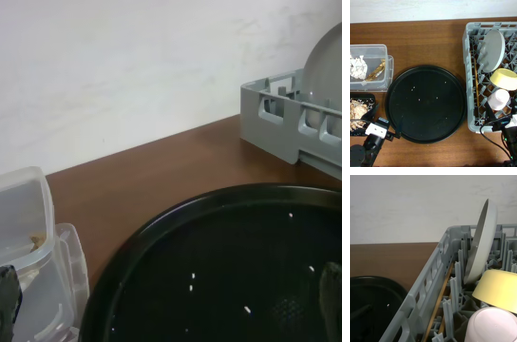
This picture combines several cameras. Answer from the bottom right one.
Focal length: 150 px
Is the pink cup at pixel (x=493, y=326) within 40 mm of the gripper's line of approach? nope
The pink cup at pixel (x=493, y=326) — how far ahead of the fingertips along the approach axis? 3.9 cm
